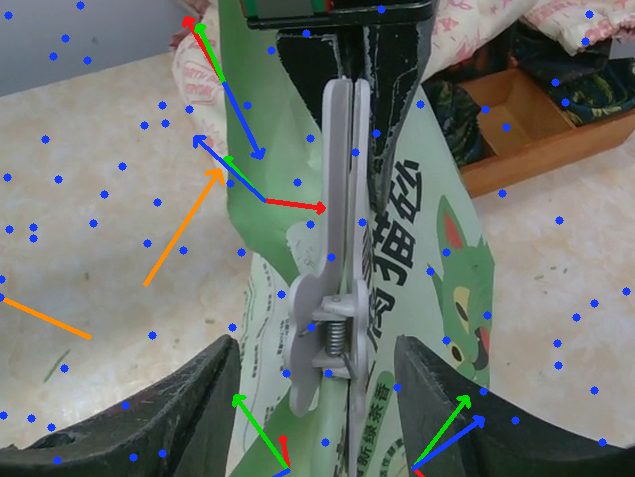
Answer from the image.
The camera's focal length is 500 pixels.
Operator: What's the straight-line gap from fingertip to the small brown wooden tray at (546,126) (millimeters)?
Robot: 407 mm.
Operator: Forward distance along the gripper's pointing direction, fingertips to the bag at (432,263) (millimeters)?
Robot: 84 mm.
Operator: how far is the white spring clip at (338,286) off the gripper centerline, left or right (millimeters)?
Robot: Right: 6 mm.
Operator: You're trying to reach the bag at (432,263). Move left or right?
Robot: Right.
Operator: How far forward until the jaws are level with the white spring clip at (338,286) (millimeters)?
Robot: 25 mm.
